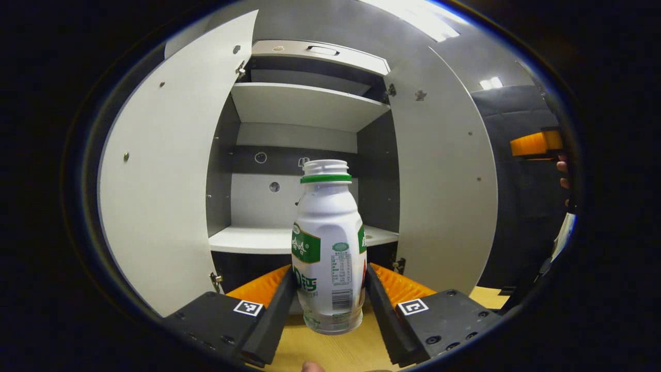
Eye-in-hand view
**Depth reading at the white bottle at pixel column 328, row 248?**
0.095 meters

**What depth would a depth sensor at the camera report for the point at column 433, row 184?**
0.318 meters

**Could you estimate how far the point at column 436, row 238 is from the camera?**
0.296 meters

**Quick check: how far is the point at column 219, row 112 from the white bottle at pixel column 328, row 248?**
0.407 meters

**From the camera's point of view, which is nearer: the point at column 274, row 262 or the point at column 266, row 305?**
the point at column 266, row 305

